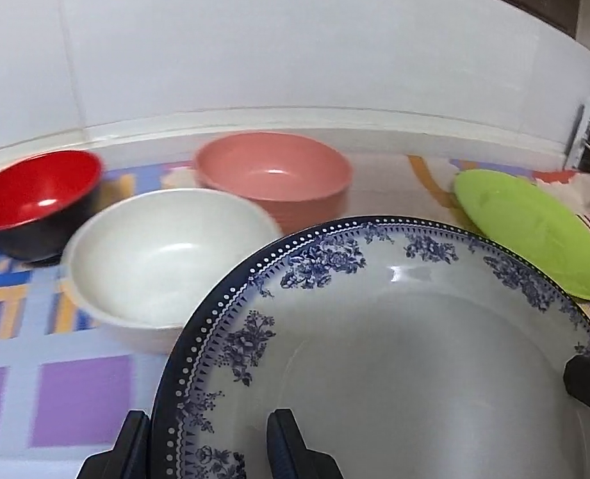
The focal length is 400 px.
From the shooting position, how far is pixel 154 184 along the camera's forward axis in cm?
36.6

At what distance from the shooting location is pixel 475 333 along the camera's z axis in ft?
0.547

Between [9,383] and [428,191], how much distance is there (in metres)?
0.426

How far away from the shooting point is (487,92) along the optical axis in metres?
0.468

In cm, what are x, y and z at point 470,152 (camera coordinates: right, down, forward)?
(24.3, -12.7, 49.7)

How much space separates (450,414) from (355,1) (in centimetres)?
38.8

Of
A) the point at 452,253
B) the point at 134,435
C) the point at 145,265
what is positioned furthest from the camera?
the point at 145,265

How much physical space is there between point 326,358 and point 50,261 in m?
0.249

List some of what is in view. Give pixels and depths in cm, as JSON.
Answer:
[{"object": "large blue-floral plate", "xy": [398, 397], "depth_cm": 14.3}]

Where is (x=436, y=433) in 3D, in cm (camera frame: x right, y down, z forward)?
(6.0, 7.2, 13.5)

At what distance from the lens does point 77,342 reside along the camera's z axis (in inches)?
8.55

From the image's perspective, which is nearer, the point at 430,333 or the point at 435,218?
the point at 430,333

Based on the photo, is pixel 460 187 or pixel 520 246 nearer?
pixel 520 246

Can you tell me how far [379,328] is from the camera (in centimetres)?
16.1

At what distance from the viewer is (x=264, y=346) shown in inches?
5.33

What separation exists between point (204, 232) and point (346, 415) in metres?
0.174

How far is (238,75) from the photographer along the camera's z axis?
379mm

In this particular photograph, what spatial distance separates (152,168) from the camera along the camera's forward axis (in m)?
0.383
